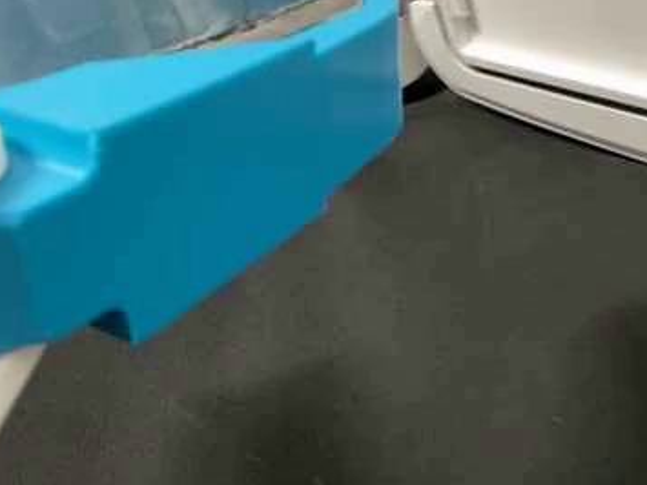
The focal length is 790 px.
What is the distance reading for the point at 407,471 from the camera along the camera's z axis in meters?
0.242

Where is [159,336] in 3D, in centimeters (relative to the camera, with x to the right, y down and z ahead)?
(-6.6, 3.7, 33.9)

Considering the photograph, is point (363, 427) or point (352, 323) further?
point (352, 323)

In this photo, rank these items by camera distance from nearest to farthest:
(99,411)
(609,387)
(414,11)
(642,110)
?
(609,387) → (642,110) → (99,411) → (414,11)

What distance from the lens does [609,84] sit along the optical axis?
283 millimetres

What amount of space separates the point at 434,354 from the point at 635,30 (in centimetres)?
13.2

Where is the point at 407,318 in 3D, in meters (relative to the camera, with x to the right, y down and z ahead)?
(0.030, 0.027, 0.289)

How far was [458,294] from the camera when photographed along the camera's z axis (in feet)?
0.941

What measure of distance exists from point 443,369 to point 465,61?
0.497 ft

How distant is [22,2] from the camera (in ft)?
1.749

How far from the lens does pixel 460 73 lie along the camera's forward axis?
35.8 centimetres

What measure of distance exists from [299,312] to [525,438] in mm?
110

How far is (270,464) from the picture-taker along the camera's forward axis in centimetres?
26.5

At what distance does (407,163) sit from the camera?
0.362 m

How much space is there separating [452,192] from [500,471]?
13.5 centimetres

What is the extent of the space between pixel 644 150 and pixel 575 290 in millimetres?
67

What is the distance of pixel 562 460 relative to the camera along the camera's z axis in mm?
224

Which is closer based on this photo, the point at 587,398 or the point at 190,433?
the point at 587,398

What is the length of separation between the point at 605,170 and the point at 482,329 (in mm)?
89

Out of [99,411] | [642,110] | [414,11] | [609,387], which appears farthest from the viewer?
[414,11]

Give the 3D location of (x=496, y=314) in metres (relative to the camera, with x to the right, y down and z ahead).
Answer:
(0.060, 0.025, 0.273)

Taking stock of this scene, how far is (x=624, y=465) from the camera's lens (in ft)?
0.706
